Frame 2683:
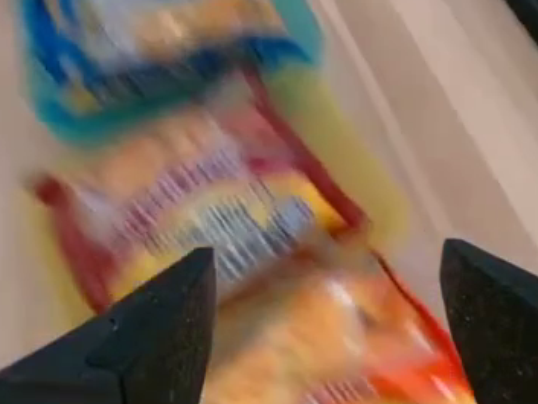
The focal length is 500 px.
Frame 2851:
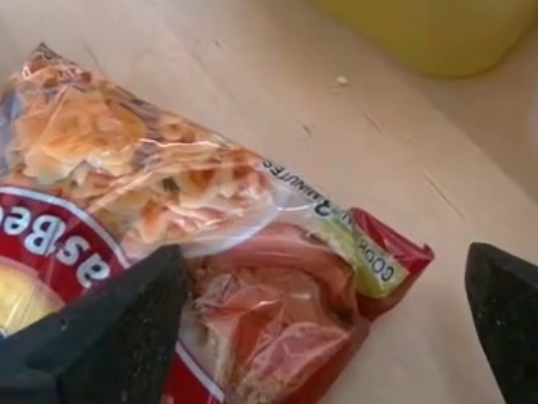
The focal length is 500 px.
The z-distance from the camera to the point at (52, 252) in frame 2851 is 107 mm.
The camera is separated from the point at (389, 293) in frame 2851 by 108 mm.
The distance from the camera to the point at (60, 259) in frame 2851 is 106 mm.
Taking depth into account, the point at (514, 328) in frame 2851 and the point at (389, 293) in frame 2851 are 27 mm apart.
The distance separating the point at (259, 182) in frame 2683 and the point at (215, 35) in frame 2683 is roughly 89 mm.
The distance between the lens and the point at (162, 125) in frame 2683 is 254 mm.
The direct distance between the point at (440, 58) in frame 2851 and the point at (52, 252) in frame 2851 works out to 108 mm.
